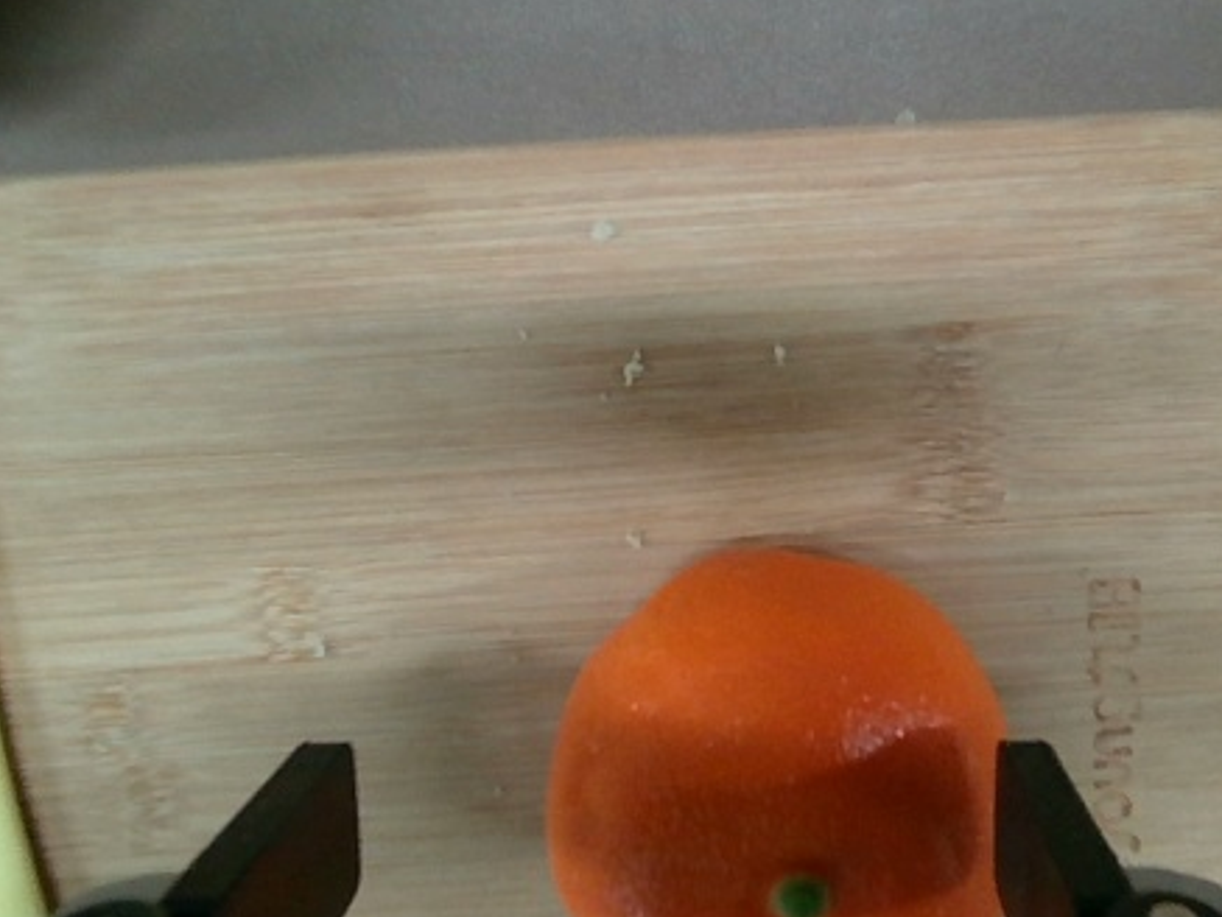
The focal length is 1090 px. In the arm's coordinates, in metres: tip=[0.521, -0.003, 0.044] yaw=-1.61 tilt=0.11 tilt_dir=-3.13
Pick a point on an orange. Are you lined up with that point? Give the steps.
Orange: at (773, 789)
Where the gripper would land: (679, 765)
Offset right in the picture: about 0.014 m
Offset up in the picture: about 0.005 m, ignoring height (the point only appears below the landing spot because of the viewpoint)
Picture right, in the arm's axes = (cos(yaw), sin(yaw)) = (cos(-1.61), sin(-1.61)) = (-0.039, -0.999)
Picture up, in the arm's axes = (-sin(yaw), cos(yaw)) = (0.999, -0.039)
Move = offset right * picture right + offset up * picture up = 0.014 * (-0.039, -0.999) + 0.005 * (0.999, -0.039) = (0.004, -0.014) m
Target = tip + move = (0.521, -0.003) + (0.004, -0.014) = (0.525, -0.017) m
Distance to move = sqrt(0.004^2 + (-0.014)^2) = 0.015 m
Lined up (within 0.02 m)? 0.015 < 0.02, so yes
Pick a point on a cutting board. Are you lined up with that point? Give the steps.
Cutting board: at (342, 440)
Where the gripper would land: (679, 765)
Offset right in the picture: about -0.061 m
Offset up in the picture: about 0.042 m
Picture right, in the arm's axes = (cos(yaw), sin(yaw)) = (cos(-1.61), sin(-1.61)) = (-0.039, -0.999)
Picture up, in the arm's axes = (-sin(yaw), cos(yaw)) = (0.999, -0.039)
Move = offset right * picture right + offset up * picture up = -0.061 * (-0.039, -0.999) + 0.042 * (0.999, -0.039) = (0.044, 0.059) m
Target = tip + move = (0.521, -0.003) + (0.044, 0.059) = (0.565, 0.056) m
Distance to move = sqrt(0.044^2 + 0.059^2) = 0.074 m
Lined up (within 0.02 m)? 0.074 >= 0.02, so no
